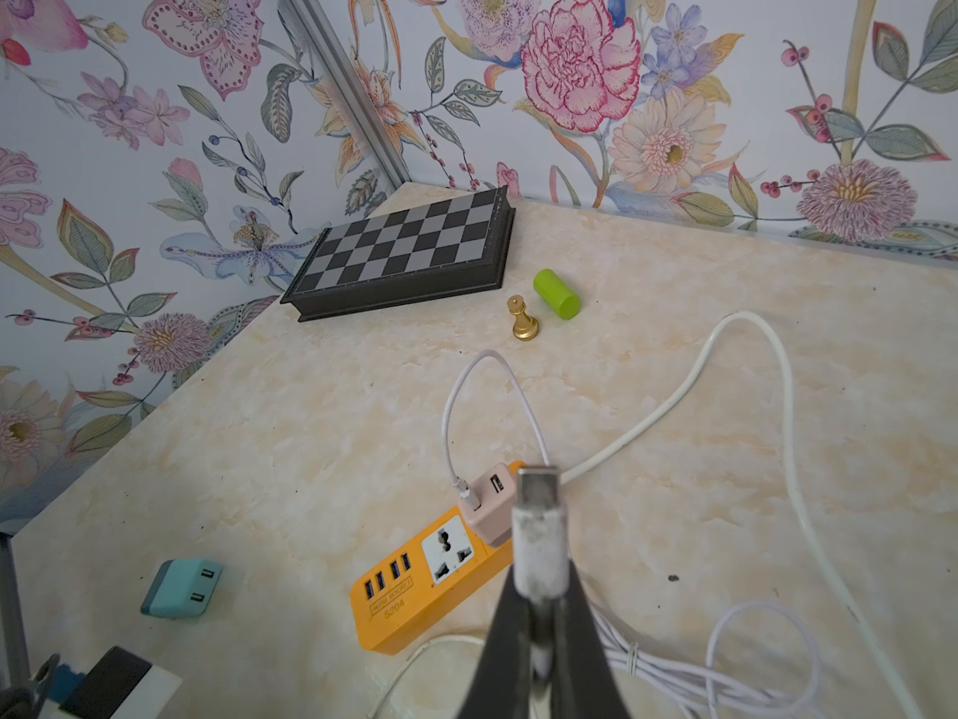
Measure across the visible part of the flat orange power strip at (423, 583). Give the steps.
Physical span: about 5.6 cm
Edges: (397, 550), (446, 612)
Span in pixels = sqrt((446 - 397)^2 + (612 - 550)^2) = 79 px
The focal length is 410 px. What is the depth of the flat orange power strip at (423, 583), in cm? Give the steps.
Distance from the camera = focal length * physical span / span in pixels = 410 * 5.6 / 79 = 29.1 cm
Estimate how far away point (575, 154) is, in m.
0.55
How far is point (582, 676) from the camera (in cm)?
6.5
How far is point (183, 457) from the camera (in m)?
0.50
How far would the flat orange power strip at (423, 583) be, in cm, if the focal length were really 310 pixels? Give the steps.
Distance from the camera = focal length * physical span / span in pixels = 310 * 5.6 / 79 = 22.0 cm
